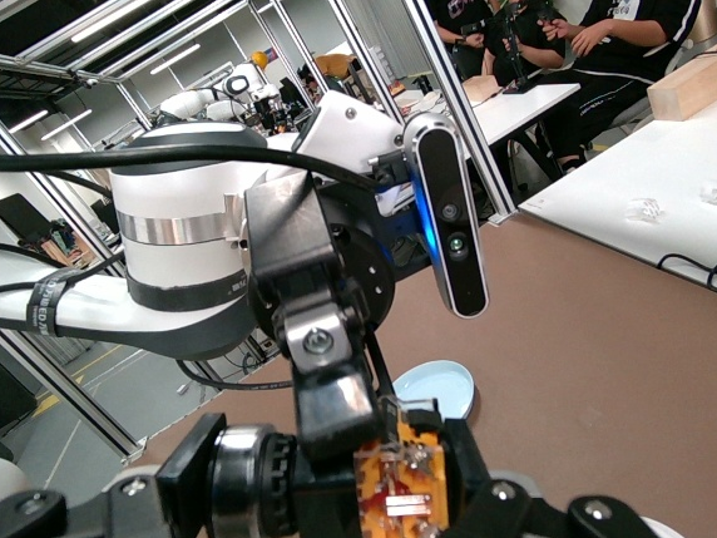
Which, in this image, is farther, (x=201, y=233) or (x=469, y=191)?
(x=201, y=233)

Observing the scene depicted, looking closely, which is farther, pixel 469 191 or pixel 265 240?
pixel 469 191

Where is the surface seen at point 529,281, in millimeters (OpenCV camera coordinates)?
(357, 26, 1003)

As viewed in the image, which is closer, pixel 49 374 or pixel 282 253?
pixel 282 253

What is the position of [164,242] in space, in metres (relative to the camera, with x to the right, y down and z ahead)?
(-0.140, -0.019, 0.354)

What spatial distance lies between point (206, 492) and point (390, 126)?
187 millimetres

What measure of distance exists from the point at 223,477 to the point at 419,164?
157 millimetres

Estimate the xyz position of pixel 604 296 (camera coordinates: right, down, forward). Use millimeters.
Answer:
(438, 49, 849)

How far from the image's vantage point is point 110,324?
1.264 ft

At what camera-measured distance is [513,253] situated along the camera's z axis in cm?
112.4

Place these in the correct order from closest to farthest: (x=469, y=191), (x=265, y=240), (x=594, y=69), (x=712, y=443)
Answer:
1. (x=265, y=240)
2. (x=469, y=191)
3. (x=712, y=443)
4. (x=594, y=69)

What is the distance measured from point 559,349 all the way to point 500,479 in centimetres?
75.6

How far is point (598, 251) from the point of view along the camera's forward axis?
0.962 meters

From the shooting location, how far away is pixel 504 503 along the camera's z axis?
0.107m

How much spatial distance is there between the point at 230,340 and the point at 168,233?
0.326 ft

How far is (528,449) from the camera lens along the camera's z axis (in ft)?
2.229

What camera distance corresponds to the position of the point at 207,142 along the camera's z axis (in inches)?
12.30

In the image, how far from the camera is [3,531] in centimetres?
9.9

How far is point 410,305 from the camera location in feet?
3.840

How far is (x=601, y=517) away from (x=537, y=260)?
39.88 inches

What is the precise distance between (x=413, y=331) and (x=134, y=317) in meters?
0.755

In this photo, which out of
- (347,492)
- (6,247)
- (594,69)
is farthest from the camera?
(594,69)

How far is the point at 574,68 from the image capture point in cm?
229.4
